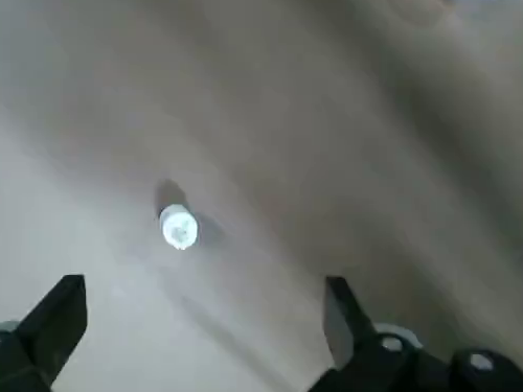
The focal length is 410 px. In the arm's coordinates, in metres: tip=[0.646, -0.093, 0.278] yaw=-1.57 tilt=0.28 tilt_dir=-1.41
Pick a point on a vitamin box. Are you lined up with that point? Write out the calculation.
Vitamin box: at (177, 229)
Where the gripper would land: (154, 178)
Gap right in the image ≈ 0.018 m
Gap up in the image ≈ -0.045 m
Image right, in the arm's axes = (cos(yaw), sin(yaw)) = (cos(-1.57), sin(-1.57)) = (0.001, -1.000)
Image up, in the arm's axes = (-sin(yaw), cos(yaw)) = (1.000, 0.001)
Move = gap right × image right + gap up × image up = 0.018 × (0.001, -1.000) + (-0.045) × (1.000, 0.001) = (-0.045, -0.018) m
Goal = tip + move = (0.646, -0.093) + (-0.045, -0.018) = (0.601, -0.111) m
Distance to move = √((-0.045)² + (-0.018)²) = 0.048 m
Lined up (within 0.02 m)? 0.048 ≥ 0.02, so no
